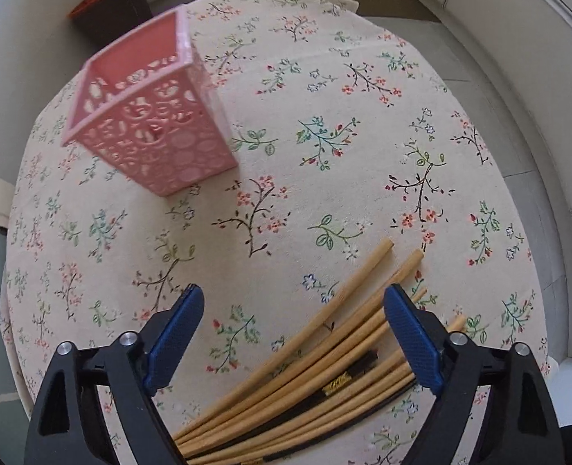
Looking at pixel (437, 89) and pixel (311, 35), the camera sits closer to pixel (437, 89).
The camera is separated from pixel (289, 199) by 17 centimeters.
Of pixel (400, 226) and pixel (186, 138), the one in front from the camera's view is pixel (186, 138).
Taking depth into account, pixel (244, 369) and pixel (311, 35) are 31 centimeters apart.
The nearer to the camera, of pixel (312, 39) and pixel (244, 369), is pixel (244, 369).
